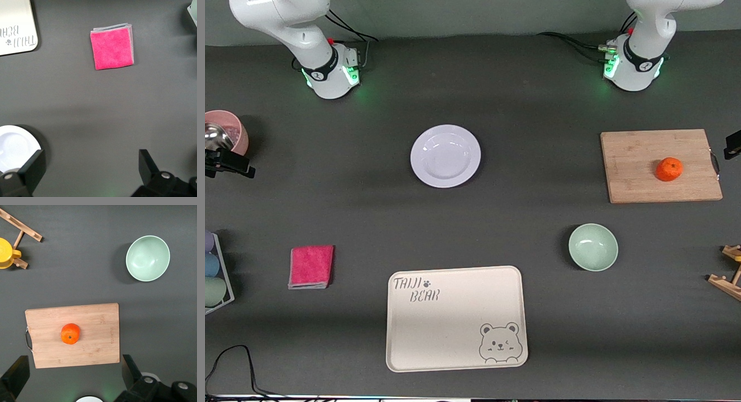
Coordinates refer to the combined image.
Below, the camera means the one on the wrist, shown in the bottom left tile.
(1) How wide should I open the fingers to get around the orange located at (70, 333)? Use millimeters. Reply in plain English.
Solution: The true width of the orange located at (70, 333) is 63 mm.
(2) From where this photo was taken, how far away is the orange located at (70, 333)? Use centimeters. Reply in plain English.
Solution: From the viewpoint of this photo, the orange located at (70, 333) is 53 cm away.
